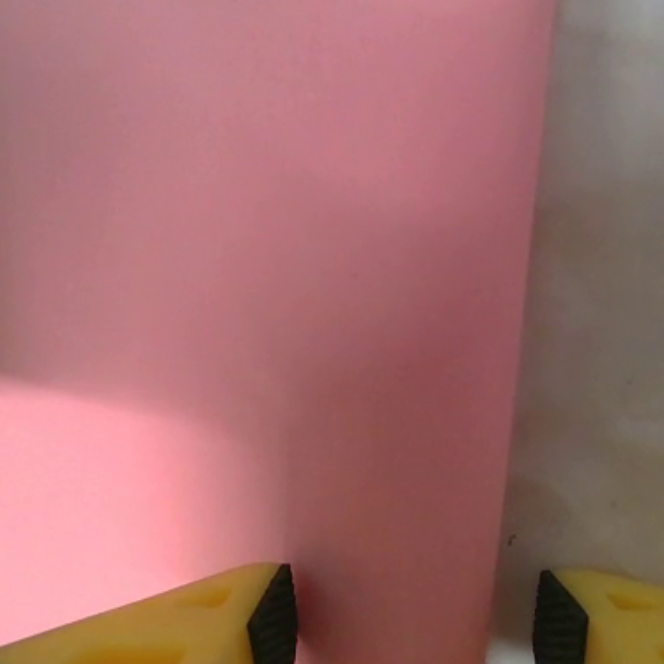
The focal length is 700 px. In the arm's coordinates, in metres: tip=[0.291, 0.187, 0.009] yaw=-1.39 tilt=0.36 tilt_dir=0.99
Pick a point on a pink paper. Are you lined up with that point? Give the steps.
Pink paper: pixel (216, 144)
Going straight down, the gripper lands at: (423, 590)
Offset right in the picture ~ -0.027 m
Offset up in the picture ~ 0.059 m
Picture right, in the arm's axes = (cos(yaw), sin(yaw)) = (cos(-1.39), sin(-1.39)) = (0.180, -0.984)
Picture up, in the arm's axes = (-sin(yaw), cos(yaw)) = (0.984, 0.180)
Move = offset right * picture right + offset up * picture up = -0.027 * (0.180, -0.984) + 0.059 * (0.984, 0.180) = (0.053, 0.037) m
Target = tip + move = (0.291, 0.187) + (0.053, 0.037) = (0.344, 0.224) m
Distance to move = sqrt(0.053**2 + 0.037**2) = 0.065 m
Lined up (within 0.02 m)? 0.065 >= 0.02, so no
